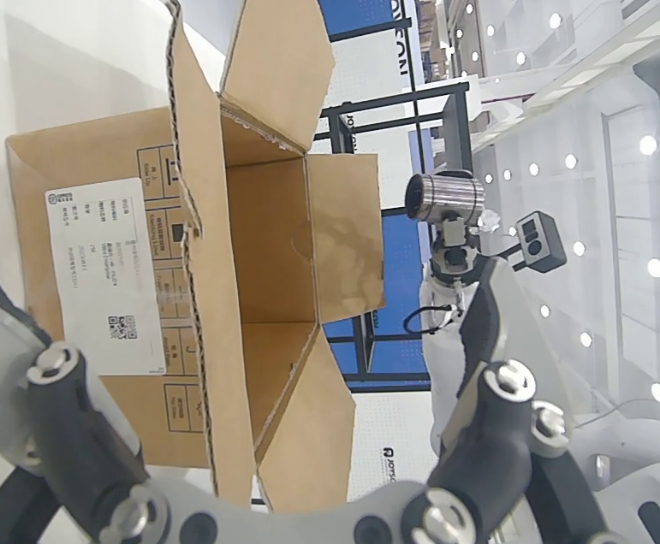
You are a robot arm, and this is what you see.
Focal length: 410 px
point (x=496, y=61) depth from viewpoint: 515.9 cm
true distance point (x=541, y=487) to point (x=598, y=146): 568.6 cm
nearest to cam (point (x=20, y=528)|point (x=104, y=340)): Point (x=20, y=528)
